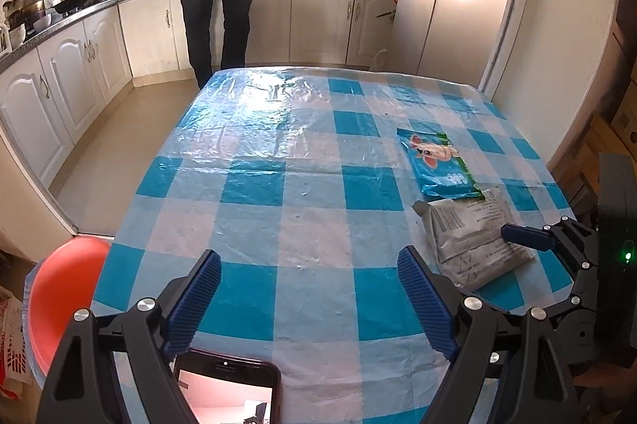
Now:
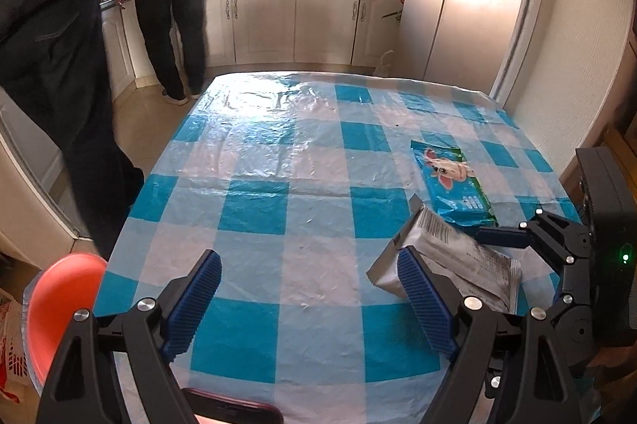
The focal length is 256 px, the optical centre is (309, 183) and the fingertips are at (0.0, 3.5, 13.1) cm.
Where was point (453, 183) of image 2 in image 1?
[437, 163]
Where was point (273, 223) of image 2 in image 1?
[271, 196]
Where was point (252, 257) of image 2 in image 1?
[252, 225]
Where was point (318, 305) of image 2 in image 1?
[313, 267]
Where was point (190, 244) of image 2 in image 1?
[195, 216]
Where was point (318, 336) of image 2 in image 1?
[313, 295]
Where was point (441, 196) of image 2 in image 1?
[425, 174]
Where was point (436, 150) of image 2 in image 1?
[422, 136]
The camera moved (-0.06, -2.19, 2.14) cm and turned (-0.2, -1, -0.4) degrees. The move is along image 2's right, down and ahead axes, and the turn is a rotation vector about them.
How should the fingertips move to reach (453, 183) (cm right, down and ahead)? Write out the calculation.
Same point in image 1: (437, 163)
Lens distortion: too large to triangulate
Depth: about 23.3 cm
Right of the camera: about 14.7 cm
Down from the camera: about 0.1 cm
From the fingertips = (right, down, depth) - fingertips = (14.7, 0.1, 23.3) - (0.0, 3.5, 13.1) = (14.7, -3.4, 10.2) cm
Between the fingers? no
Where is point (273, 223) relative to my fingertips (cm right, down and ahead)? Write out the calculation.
Same point in image 1: (271, 196)
Lens distortion: small
Corrected for the turn = (271, 196) rotated by (0.2, 1, 0.4) degrees = (275, 195)
Disparity in y = 195 - 223 = -28 px
Pixels from centre = 195 - 183 = 12 px
Depth = (focal length * move down - pixels from centre * move ahead) / disparity = (256 * (-2.19) - 12 * 2.14) / (-28) = (-560.64 - 25.68) / (-28) = -586.32 / (-28) = 20.9 cm
Right of the camera = (x - centre x) * depth / focal length = (273 - 309) * 20.9 / 256 = -2.9 cm
Down from the camera = (y - centre y) * depth / focal length = (223 - 183) * 20.9 / 256 = 3.3 cm
From the fingertips = (right, down, depth) - fingertips = (-2.9, 3.3, 20.9) - (0.0, 3.5, 13.1) = (-2.9, -0.2, 7.8) cm
Between the fingers? no
